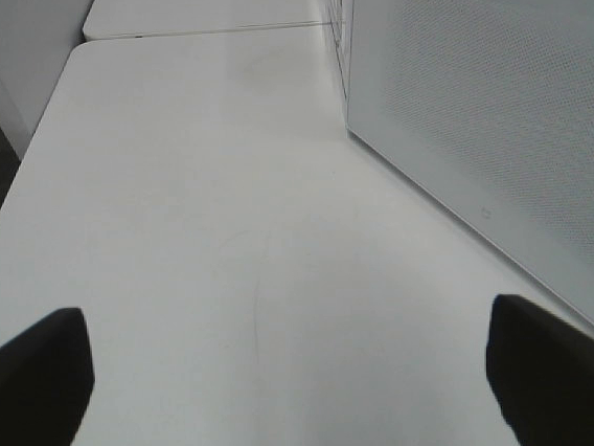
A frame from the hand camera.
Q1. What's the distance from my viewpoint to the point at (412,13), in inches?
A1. 14.6in

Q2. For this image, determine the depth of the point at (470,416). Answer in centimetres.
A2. 35.4cm

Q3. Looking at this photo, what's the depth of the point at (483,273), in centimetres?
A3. 42.2cm

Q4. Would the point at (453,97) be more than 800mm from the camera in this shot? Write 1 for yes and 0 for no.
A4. 0

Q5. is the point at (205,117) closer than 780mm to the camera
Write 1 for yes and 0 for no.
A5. 1

